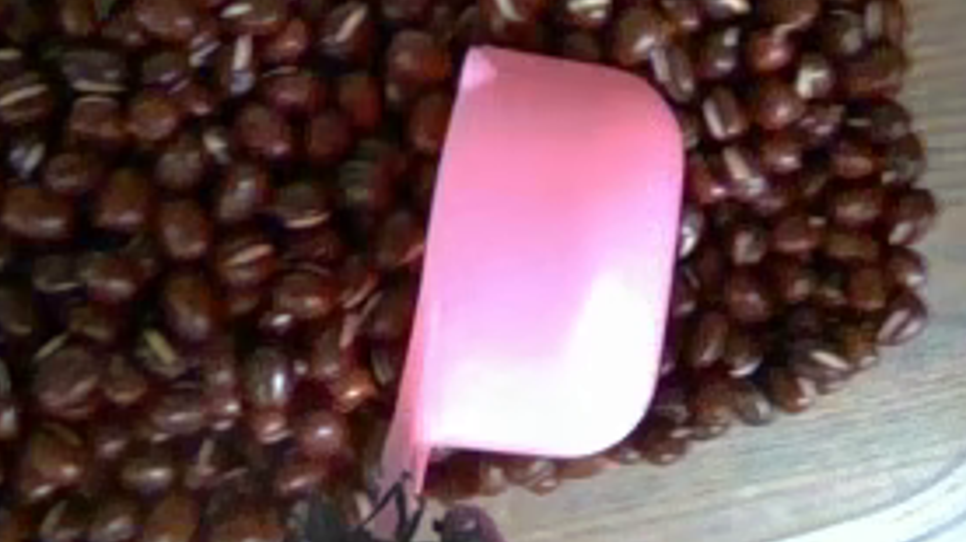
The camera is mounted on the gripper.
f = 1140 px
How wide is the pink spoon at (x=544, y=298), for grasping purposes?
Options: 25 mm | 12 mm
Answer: 25 mm
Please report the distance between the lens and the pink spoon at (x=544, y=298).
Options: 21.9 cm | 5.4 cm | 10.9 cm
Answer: 10.9 cm
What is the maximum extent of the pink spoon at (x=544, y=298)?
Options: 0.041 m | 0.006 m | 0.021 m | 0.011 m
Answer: 0.041 m
